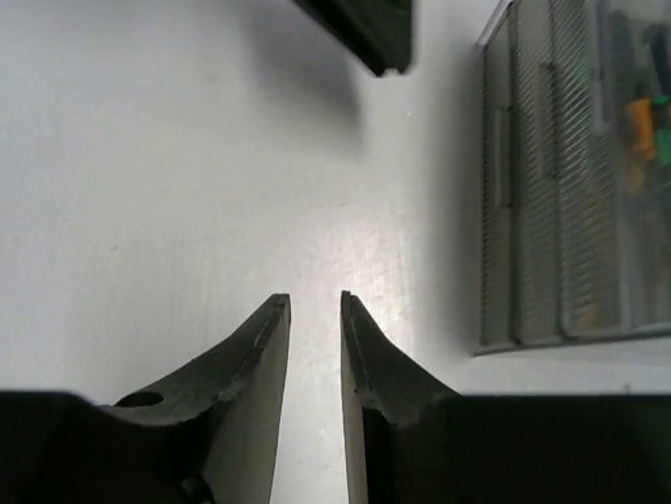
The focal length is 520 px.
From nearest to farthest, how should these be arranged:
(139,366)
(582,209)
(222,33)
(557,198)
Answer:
(582,209) → (557,198) → (139,366) → (222,33)

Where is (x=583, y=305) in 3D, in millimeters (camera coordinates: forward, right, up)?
(250, 122, -26)

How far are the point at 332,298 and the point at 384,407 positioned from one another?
0.915 feet

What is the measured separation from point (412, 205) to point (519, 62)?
0.402 feet

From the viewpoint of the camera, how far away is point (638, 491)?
0.030 meters

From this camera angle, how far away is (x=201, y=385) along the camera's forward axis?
0.083 metres

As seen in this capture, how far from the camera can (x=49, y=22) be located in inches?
15.05

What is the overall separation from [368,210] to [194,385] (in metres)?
0.293

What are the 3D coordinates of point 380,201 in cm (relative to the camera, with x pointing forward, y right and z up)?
(37.0, 3.2, 3.6)

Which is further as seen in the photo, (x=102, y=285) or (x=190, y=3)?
(x=190, y=3)

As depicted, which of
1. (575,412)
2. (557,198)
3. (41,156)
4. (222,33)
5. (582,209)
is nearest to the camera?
(575,412)

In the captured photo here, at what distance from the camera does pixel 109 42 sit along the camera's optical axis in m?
0.383

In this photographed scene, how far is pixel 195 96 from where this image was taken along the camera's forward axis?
37.8cm

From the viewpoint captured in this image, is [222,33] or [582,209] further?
[222,33]

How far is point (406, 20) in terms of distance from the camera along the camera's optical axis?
29.0 centimetres

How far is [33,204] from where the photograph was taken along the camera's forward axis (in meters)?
0.348

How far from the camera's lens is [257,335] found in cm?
11.2

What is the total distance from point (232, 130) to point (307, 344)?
163mm

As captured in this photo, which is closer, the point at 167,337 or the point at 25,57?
the point at 167,337

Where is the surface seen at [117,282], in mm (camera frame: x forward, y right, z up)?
(340, -145, -20)

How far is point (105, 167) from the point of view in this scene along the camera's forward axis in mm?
359

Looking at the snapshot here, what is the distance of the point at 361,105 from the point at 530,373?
0.228m
